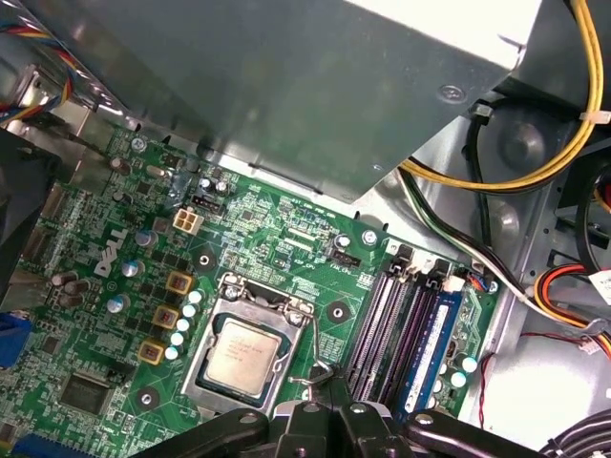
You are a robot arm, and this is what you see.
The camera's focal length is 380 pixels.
[INFO] farthest of the spot at pixel x=354, y=53 and the spot at pixel x=248, y=255: The spot at pixel x=248, y=255.
[INFO] farther from camera (the spot at pixel x=583, y=14 vs the spot at pixel x=40, y=384): The spot at pixel x=40, y=384.
[INFO] the spot at pixel x=299, y=38 camera range: 8 cm.
